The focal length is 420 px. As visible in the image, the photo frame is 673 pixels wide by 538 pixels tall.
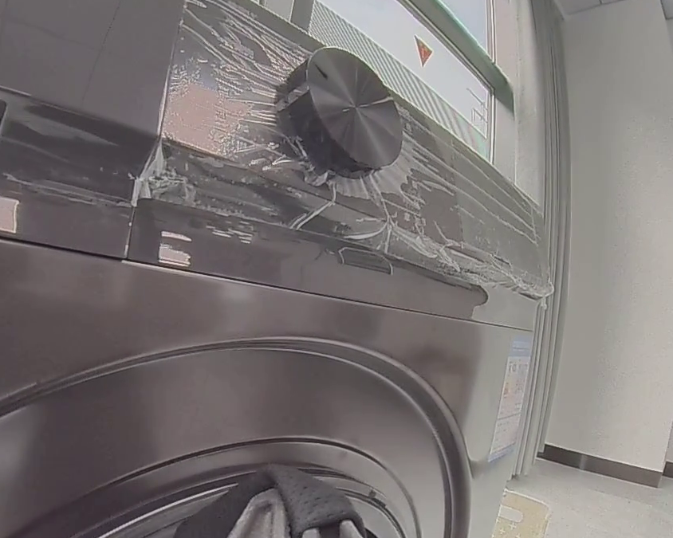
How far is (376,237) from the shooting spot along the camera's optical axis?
0.198 m

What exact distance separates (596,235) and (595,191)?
24.8 cm

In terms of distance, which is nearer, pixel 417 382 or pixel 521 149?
pixel 417 382

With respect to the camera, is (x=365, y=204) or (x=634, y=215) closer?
(x=365, y=204)

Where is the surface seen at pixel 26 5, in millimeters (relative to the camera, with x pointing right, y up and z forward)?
(-89, 79, 89)

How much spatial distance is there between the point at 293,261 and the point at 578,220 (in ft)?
8.055

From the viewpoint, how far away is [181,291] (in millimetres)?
135

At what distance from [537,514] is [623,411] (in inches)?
62.03

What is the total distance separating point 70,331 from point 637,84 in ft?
9.386

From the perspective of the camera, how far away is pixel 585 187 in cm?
217.3

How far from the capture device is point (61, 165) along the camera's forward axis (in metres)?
0.103

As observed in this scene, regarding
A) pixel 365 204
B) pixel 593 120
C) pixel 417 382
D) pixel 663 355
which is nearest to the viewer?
pixel 365 204

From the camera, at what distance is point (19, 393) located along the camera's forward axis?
3.87 inches

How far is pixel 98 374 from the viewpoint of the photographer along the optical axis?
0.402ft

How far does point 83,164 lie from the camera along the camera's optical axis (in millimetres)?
107

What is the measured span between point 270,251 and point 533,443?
2357 millimetres

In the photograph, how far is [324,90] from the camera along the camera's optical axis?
16.1 cm

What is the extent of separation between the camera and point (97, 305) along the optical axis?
0.375 feet

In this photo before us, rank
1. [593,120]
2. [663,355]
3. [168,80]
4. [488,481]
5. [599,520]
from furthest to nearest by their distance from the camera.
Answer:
[593,120] → [663,355] → [599,520] → [488,481] → [168,80]

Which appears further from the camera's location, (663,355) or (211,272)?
(663,355)

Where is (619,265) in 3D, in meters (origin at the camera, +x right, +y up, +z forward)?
(1.504, 0.021, 1.998)

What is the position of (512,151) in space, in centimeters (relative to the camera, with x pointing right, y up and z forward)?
(89.0, 58.5, 198.9)
